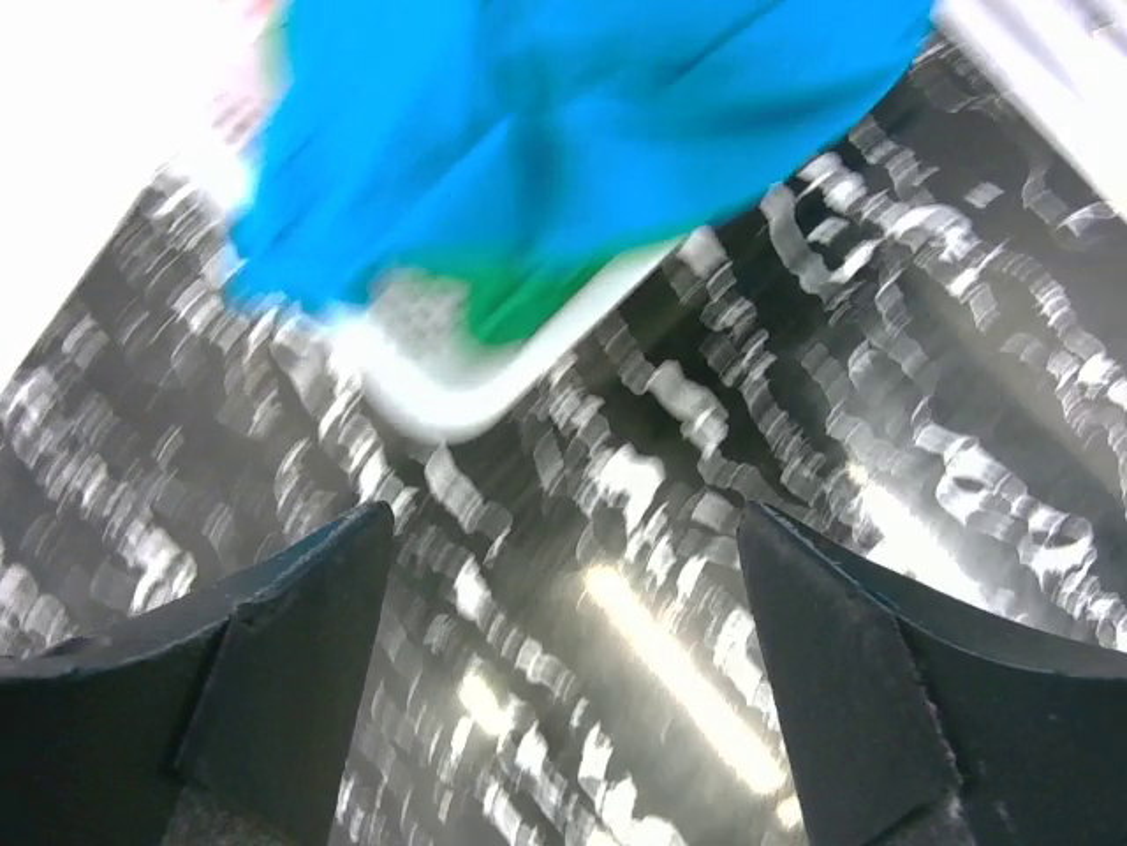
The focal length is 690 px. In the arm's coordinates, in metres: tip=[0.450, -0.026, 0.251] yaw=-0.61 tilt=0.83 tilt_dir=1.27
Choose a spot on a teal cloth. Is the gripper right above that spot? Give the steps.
Teal cloth: pixel (479, 141)
Going straight down, the gripper lands at: (705, 427)
Gap right in the image ≈ -0.047 m
Gap up in the image ≈ 0.102 m
Image right, in the arm's axes = (cos(yaw), sin(yaw)) = (cos(-0.61), sin(-0.61)) = (0.820, -0.573)
Image up, in the arm's axes = (-sin(yaw), cos(yaw)) = (0.573, 0.820)
Move = gap right × image right + gap up × image up = -0.047 × (0.820, -0.573) + 0.102 × (0.573, 0.820) = (0.020, 0.111) m
Target = tip + move = (0.450, -0.026) + (0.020, 0.111) = (0.470, 0.085) m
Length of the move = √(0.020² + 0.111²) = 0.113 m
Lined up (within 0.02 m)? 0.113 ≥ 0.02, so no
